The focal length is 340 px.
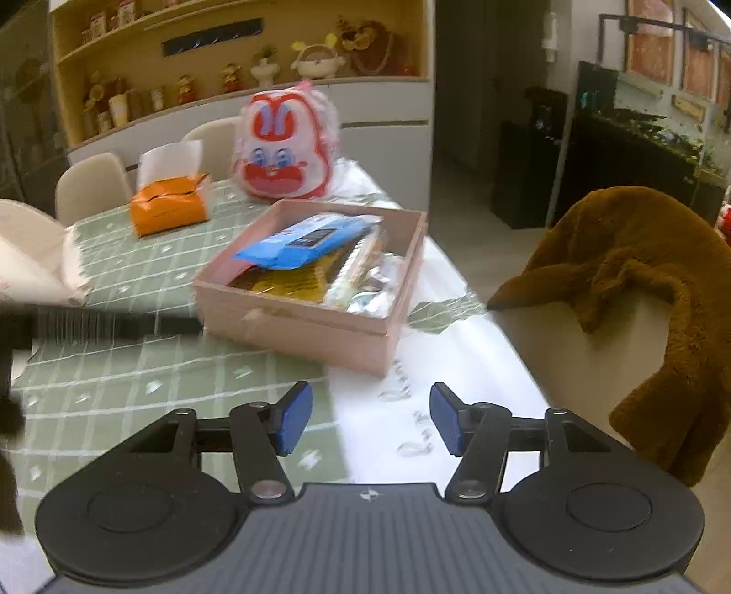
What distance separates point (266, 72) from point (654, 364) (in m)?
1.686

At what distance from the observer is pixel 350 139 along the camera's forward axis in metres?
1.309

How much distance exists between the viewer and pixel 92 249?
520 millimetres

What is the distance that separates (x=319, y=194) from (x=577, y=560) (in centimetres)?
60.0

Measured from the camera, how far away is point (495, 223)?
87.08 inches

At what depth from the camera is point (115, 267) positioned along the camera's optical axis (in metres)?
0.455

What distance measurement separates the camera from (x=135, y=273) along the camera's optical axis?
0.438m

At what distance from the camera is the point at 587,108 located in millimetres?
1485

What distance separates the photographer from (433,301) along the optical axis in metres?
0.369

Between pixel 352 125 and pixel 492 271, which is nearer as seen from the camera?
pixel 352 125

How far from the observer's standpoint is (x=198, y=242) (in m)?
0.493

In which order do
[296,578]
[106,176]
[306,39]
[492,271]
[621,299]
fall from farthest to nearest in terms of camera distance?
1. [492,271]
2. [306,39]
3. [106,176]
4. [621,299]
5. [296,578]

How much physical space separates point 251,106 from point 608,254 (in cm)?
66.8

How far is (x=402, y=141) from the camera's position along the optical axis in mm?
1354

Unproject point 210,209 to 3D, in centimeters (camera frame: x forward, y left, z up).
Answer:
(57.1, 29.9, 18.8)

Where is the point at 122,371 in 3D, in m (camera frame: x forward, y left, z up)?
(0.294, 0.267, -0.068)

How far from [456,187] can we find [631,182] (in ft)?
5.043

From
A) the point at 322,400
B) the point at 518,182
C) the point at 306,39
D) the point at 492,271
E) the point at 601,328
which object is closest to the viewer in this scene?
the point at 322,400

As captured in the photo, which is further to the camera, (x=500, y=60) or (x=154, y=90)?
(x=500, y=60)

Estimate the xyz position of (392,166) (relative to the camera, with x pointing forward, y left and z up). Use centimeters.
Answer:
(141.6, -10.2, 63.0)

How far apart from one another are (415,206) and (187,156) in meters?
1.195

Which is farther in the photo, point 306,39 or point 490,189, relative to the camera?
point 490,189

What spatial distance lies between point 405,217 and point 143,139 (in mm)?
1365
